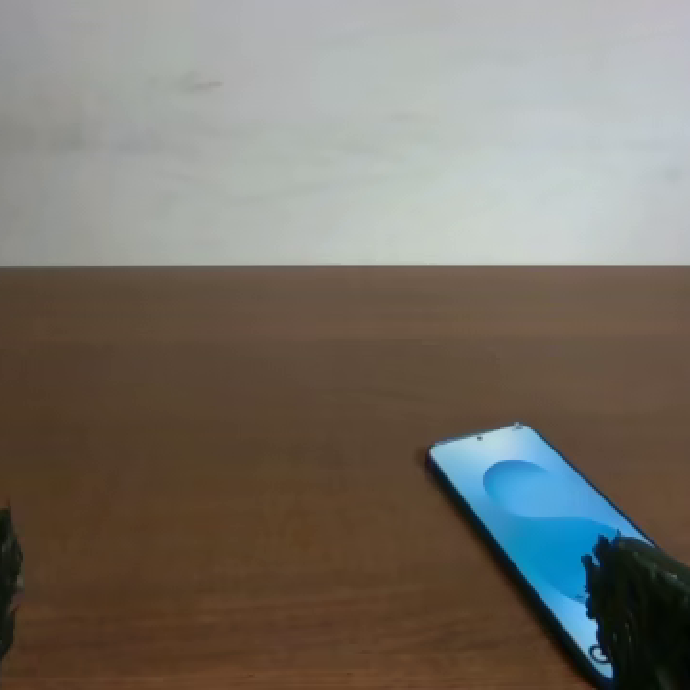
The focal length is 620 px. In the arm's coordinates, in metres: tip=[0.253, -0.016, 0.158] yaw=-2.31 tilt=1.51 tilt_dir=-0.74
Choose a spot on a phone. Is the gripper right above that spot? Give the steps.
Phone: at (543, 514)
Going straight down, the gripper lands: below the image
Offset right in the image ≈ 0.121 m
Offset up in the image ≈ 0.176 m
Image right, in the arm's axes = (cos(yaw), sin(yaw)) = (cos(-2.31), sin(-2.31)) = (-0.674, -0.739)
Image up, in the arm's axes = (-sin(yaw), cos(yaw)) = (0.739, -0.674)
Move = offset right × image right + offset up × image up = 0.121 × (-0.674, -0.739) + 0.176 × (0.739, -0.674) = (0.049, -0.208) m
New position = tip + move = (0.253, -0.016) + (0.049, -0.208) = (0.302, -0.224) m
Distance to move = √(0.049² + (-0.208)²) = 0.214 m
Lined up (within 0.02 m)? 0.214 ≥ 0.02, so no
